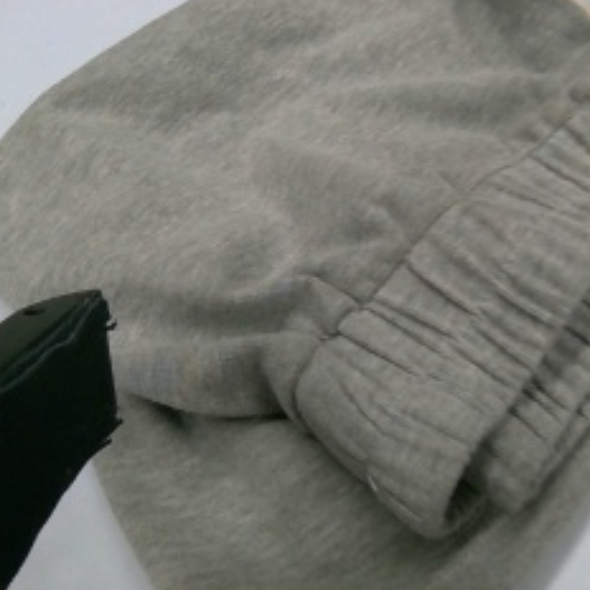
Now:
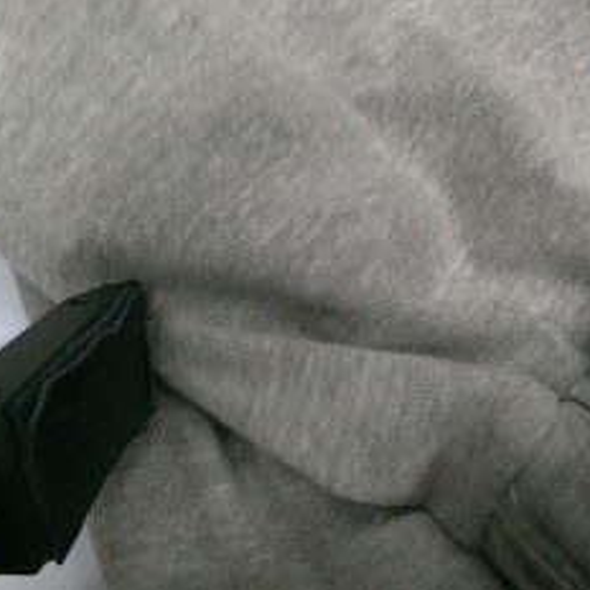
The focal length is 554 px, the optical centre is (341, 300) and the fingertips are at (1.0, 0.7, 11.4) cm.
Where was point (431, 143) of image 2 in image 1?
[276, 196]
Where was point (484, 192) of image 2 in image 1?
[306, 208]
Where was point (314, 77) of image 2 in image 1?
[200, 178]
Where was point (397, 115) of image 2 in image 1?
[256, 188]
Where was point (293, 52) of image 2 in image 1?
[187, 167]
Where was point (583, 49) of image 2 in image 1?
[372, 129]
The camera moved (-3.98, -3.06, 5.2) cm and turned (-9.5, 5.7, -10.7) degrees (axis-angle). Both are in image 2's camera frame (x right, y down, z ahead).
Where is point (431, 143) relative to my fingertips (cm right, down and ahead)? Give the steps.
In image 1: (276, 196)
Lens distortion: small
Corrected for the turn = (276, 196) rotated by (9.5, -5.7, 10.7) degrees = (246, 78)
Parallax in x = 246 - 431 = -185 px
Pixels from centre = 246 - 341 = -95 px
Depth = (focal length * move right - pixels from centre * move ahead) / parallax = (554 * (-3.98) - (-95) * 5.2) / (-185) = (-2204.92 - (-494)) / (-185) = -1710.92 / (-185) = 9.2 cm
Right of the camera = (x - centre x) * depth / focal length = (431 - 341) * 9.2 / 554 = 1.5 cm
Down from the camera = (y - centre y) * depth / focal length = (143 - 300) * 9.2 / 554 = -2.6 cm
From the fingertips = (right, down, depth) - fingertips = (1.5, -2.6, 9.2) - (1.0, 0.7, 11.4) = (0.5, -3.3, -2.2) cm
Between the fingers? no
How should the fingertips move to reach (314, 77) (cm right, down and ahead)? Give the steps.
In image 1: (200, 178)
Lens distortion: small
Corrected for the turn = (200, 178) rotated by (9.5, -5.7, 10.7) degrees = (166, 40)
Parallax in x = 166 - 314 = -148 px
Pixels from centre = 166 - 341 = -175 px
Depth = (focal length * move right - pixels from centre * move ahead) / parallax = (554 * (-3.98) - (-175) * 5.2) / (-148) = (-2204.92 - (-910)) / (-148) = -1294.92 / (-148) = 8.7 cm
Right of the camera = (x - centre x) * depth / focal length = (314 - 341) * 8.7 / 554 = -0.4 cm
Down from the camera = (y - centre y) * depth / focal length = (77 - 300) * 8.7 / 554 = -3.5 cm
From the fingertips = (right, down, depth) - fingertips = (-0.4, -3.5, 8.7) - (1.0, 0.7, 11.4) = (-1.4, -4.2, -2.7) cm
Between the fingers? no
